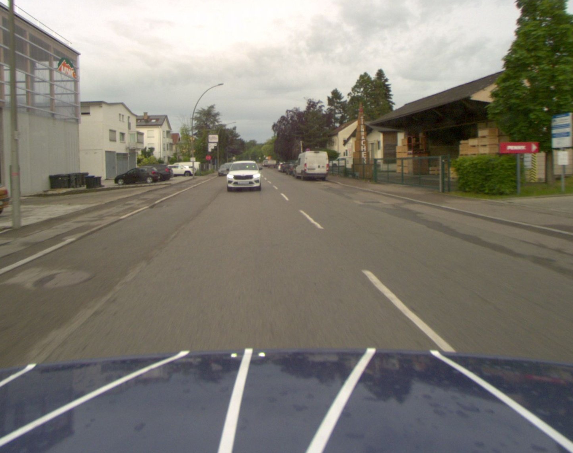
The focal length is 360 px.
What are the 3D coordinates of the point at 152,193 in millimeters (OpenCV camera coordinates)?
(-7537, -1807, 19405)

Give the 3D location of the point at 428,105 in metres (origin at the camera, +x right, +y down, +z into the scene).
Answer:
(11.30, -9.84, 29.38)

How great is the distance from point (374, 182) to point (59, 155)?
83.8 feet

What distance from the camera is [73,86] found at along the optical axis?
1215 inches

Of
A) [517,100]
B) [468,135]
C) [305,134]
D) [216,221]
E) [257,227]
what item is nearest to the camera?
[257,227]

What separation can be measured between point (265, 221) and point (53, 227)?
19.2 ft

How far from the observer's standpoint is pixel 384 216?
39.3 ft

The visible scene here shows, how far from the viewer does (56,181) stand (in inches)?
1066

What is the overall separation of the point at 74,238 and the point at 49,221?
2710 mm

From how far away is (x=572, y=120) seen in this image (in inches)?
530

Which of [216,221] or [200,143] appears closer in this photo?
[216,221]

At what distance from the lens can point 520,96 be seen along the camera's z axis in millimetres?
14302

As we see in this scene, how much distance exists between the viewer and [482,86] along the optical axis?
24428 mm

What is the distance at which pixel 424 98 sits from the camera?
35403 mm

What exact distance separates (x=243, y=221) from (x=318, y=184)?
754 inches

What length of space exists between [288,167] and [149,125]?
41.5 metres

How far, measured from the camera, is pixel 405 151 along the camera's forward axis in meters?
38.3

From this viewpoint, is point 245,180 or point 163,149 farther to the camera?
point 163,149

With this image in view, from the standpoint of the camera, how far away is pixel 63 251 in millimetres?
7156

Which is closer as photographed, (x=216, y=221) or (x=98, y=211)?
(x=216, y=221)

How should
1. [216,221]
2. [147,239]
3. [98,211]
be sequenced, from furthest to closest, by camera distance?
[98,211] → [216,221] → [147,239]

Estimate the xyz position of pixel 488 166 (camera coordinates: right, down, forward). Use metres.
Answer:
(7.89, -2.49, 15.11)

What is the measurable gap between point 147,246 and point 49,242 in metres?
2.46
